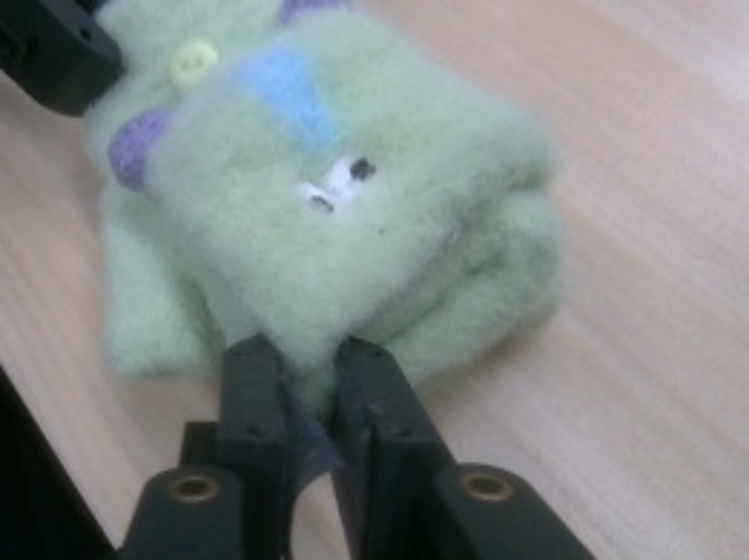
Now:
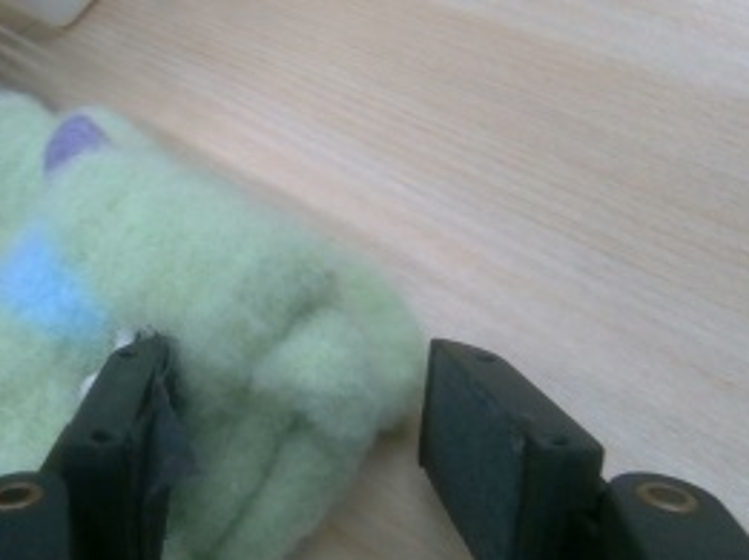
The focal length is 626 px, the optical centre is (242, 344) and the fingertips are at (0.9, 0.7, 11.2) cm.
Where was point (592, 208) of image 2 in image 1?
[703, 213]
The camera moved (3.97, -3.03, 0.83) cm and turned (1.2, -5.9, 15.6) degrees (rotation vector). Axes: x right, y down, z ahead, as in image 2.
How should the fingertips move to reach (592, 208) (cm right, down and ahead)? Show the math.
In image 1: (703, 213)
Lens distortion: small
Without the rotation = (703, 213) rotated by (-1.2, 5.9, -15.6) degrees = (750, 79)
Parallax in x = 750 - 592 = 158 px
Pixels from centre = 750 - 242 = 508 px
Depth = (focal length × move right - pixels from centre × move ahead) / parallax = (626 × 3.97 - 508 × 0.83) / 158 = (2485.22 - 421.64) / 158 = 2063.58 / 158 = 13.1 cm
Right of the camera = (x - centre x) × depth / focal length = (592 - 242) × 13.1 / 626 = 7.3 cm
Down from the camera = (y - centre y) × depth / focal length = (208 - 344) × 13.1 / 626 = -2.8 cm
From the fingertips = (right, down, depth) - fingertips = (7.3, -2.8, 13.1) - (0.9, 0.7, 11.2) = (6.4, -3.5, 1.9) cm
If I closed now, would that point be between the fingertips? no
